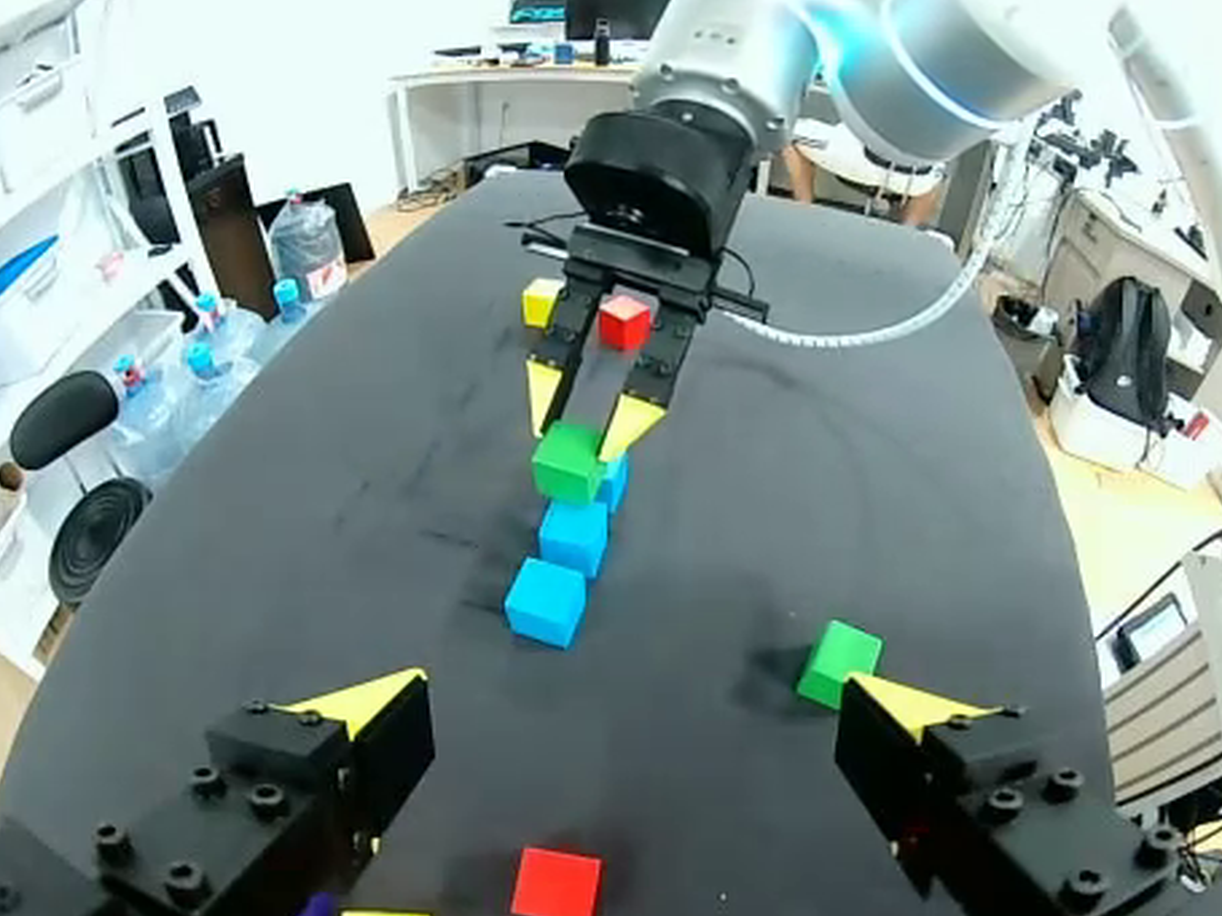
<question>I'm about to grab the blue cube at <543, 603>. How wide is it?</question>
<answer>0.035 metres</answer>
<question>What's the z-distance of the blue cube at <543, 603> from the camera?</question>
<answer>0.259 metres</answer>
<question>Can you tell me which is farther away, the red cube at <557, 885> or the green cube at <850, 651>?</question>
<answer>The green cube</answer>
